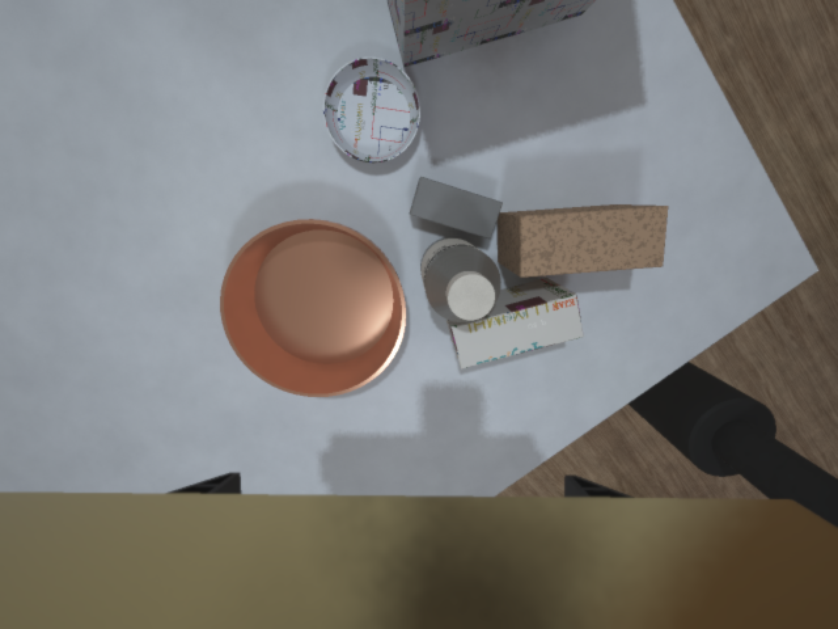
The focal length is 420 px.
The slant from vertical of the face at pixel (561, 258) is 90 deg.
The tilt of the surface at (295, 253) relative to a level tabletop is 0 deg.
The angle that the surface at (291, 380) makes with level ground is 84 deg.
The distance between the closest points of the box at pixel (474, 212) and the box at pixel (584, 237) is 5 mm.
